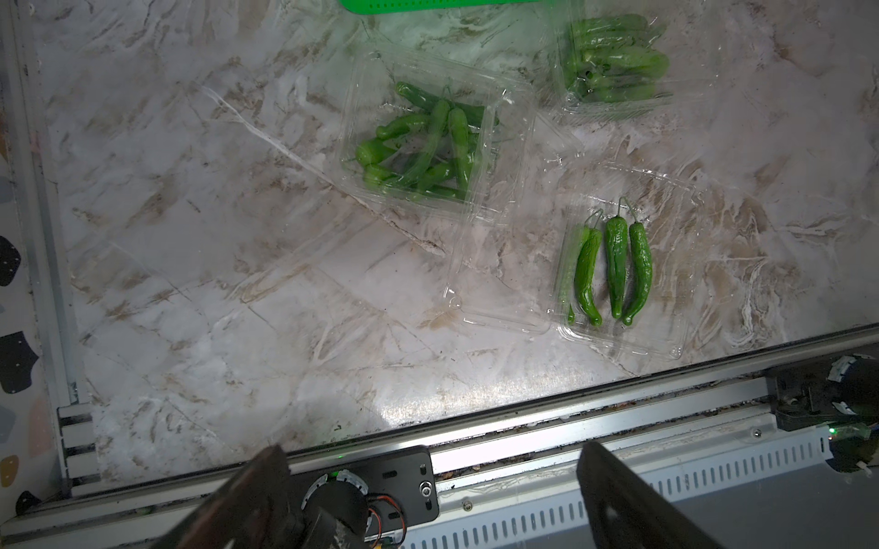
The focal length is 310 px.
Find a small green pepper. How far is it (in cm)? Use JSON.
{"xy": [615, 227], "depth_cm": 33.7}
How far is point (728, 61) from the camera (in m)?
0.376
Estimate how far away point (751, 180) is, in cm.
37.6
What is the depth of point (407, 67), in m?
0.337
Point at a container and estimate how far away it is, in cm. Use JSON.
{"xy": [386, 65], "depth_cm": 33.4}
